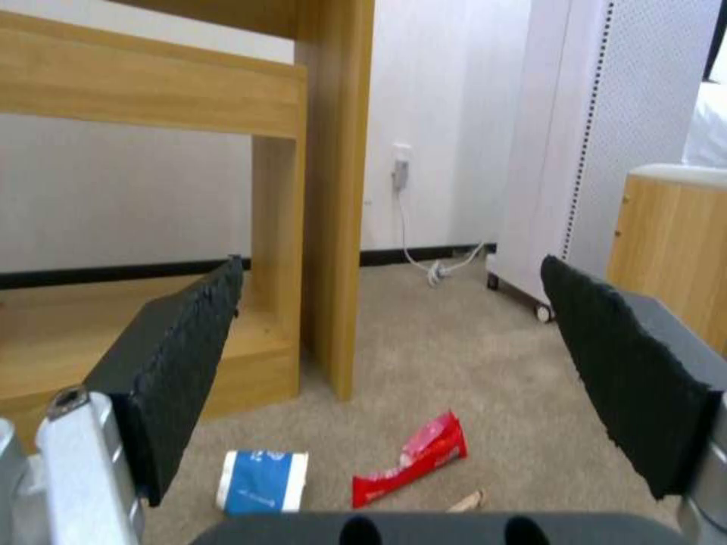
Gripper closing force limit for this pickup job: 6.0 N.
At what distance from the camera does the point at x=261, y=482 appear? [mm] roughly 534 millimetres
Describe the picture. Between two black gripper fingers, a red wrapper and a blue and white packet lie on a beige carpet near wooden furniture, with a white cabinet and a plugged-in cord behind.
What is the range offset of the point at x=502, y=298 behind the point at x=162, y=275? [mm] roughly 265 millimetres
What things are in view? Wooden furniture, a white cabinet on casters, a plugged-in white cord, a blue and white packet, a red wrapper and black gripper fingers are in view.
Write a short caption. A gripper faces some litter on a carpeted floor beside wooden furniture.
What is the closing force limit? The closing force limit is 6.0 N.
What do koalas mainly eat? Eucalyptus leaves
